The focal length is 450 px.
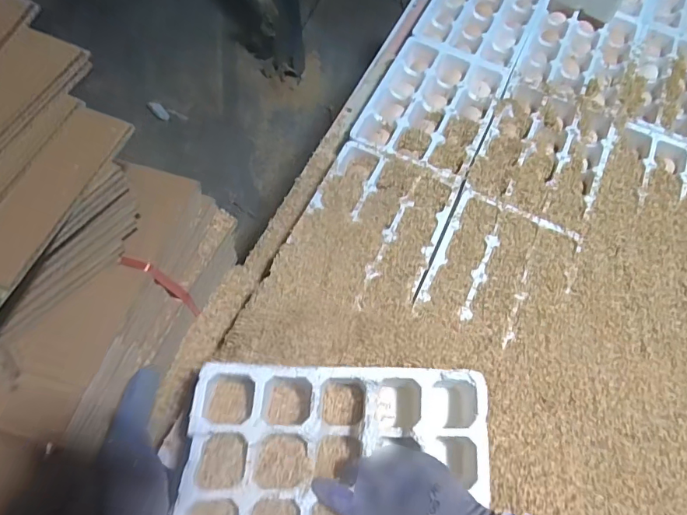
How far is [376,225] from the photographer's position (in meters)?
0.625

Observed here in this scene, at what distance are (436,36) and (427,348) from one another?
57.0 centimetres

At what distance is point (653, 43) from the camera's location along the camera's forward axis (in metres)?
0.780

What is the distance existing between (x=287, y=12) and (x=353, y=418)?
1437mm

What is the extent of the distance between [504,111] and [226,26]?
1434 millimetres

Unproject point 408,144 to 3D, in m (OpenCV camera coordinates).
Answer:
(0.101, -0.173, 0.685)

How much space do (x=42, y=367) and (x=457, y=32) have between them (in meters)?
0.756

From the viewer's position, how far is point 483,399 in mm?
454

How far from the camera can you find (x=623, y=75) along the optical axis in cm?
72.8

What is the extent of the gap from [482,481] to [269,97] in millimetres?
1522

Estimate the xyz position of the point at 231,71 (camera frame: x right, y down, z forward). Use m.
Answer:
(-0.404, -0.679, 1.705)

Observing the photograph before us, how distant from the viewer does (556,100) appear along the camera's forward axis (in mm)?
711

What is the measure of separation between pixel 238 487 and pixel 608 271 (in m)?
0.519

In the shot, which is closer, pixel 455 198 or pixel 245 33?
pixel 455 198

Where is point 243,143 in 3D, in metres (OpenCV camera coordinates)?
(-0.353, -0.407, 1.659)

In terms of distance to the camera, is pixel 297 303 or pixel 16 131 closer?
pixel 16 131

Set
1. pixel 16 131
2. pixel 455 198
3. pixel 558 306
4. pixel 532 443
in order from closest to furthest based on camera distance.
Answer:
pixel 16 131 → pixel 532 443 → pixel 558 306 → pixel 455 198

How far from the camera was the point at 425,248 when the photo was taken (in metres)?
0.606

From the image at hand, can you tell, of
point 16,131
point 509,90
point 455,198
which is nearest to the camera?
point 16,131

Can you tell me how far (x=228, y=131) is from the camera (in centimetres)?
169.0

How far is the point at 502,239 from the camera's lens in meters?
0.607

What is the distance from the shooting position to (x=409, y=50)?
2.484 ft
